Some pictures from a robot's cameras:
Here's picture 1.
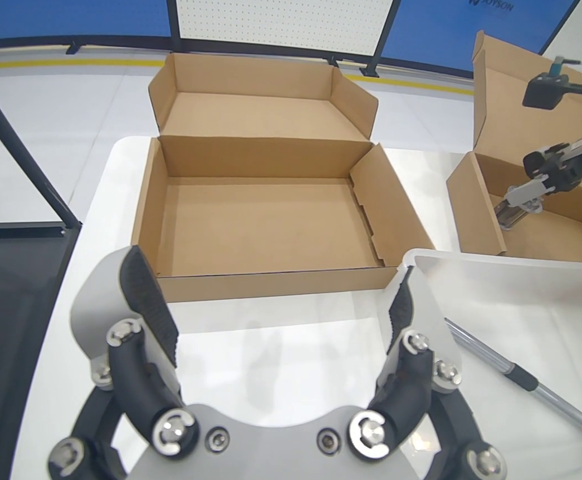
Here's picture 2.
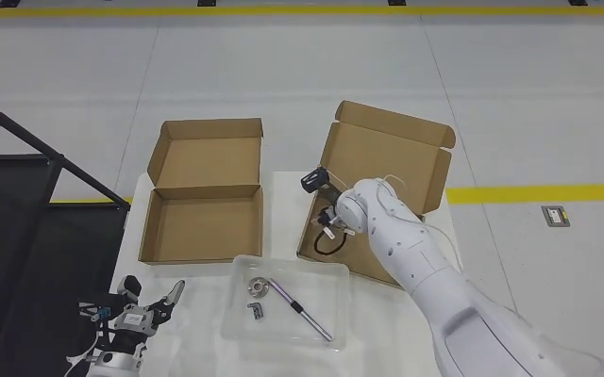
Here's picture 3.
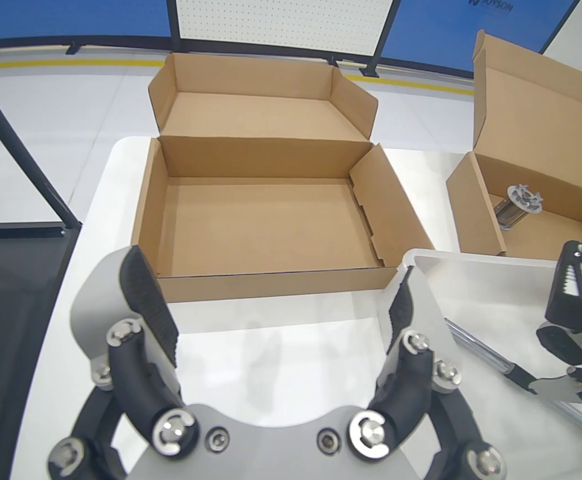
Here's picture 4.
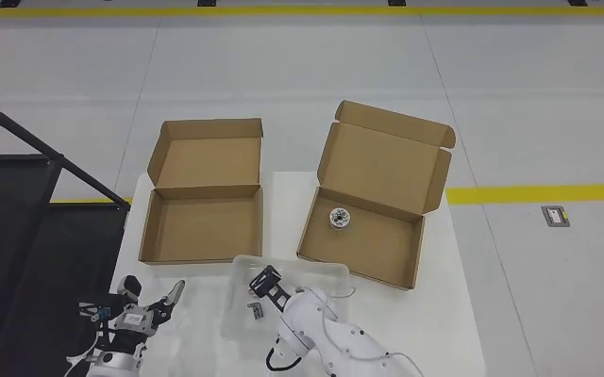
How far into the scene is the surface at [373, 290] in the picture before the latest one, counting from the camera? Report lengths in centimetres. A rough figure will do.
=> 35
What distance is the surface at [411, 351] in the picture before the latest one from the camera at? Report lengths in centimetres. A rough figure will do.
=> 8
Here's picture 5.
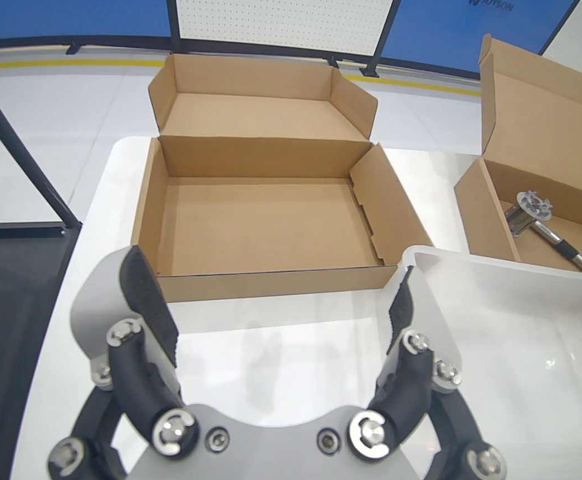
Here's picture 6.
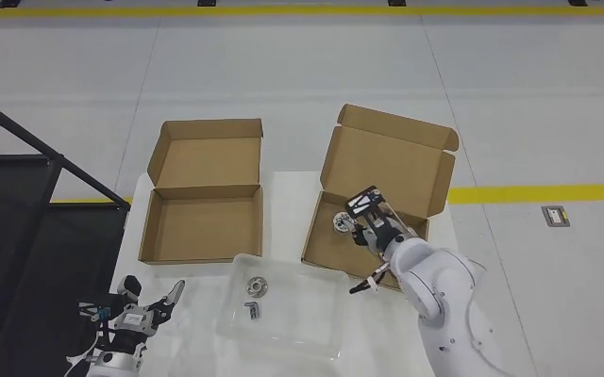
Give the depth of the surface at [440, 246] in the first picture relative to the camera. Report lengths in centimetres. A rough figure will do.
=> 42
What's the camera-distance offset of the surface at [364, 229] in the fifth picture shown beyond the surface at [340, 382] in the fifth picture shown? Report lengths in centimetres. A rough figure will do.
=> 14
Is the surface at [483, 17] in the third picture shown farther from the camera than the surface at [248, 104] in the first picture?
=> Yes
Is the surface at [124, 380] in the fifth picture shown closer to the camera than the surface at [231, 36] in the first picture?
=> Yes
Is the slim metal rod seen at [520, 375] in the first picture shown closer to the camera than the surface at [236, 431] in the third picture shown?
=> No
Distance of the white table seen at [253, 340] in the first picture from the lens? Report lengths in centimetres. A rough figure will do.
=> 28
